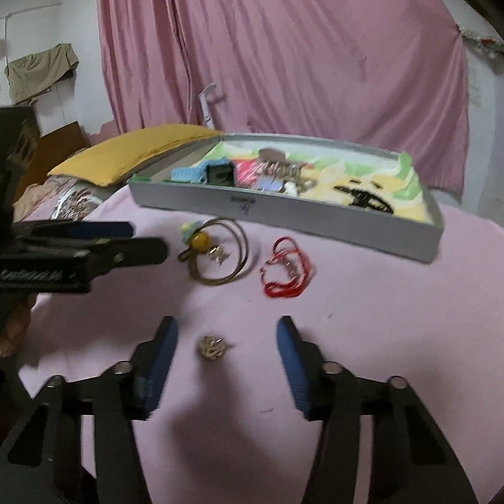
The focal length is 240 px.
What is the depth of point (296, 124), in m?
1.143
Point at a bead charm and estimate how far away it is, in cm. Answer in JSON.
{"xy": [219, 252], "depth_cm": 19.2}
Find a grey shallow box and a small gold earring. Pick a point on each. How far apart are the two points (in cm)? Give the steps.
Grey shallow box: pixel (301, 217), depth ≈ 19.2 cm
Small gold earring: pixel (210, 346), depth ≈ 13.7 cm
Difference in the image plane ≈ 11.4 cm
Depth difference = 19.2 - 13.7 = 5.5 cm
Total distance = √(difference in the image plane² + depth difference²) = √(11.4² + 5.5²) = 12.7 cm
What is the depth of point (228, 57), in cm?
102.2
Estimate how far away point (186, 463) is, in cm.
8.6
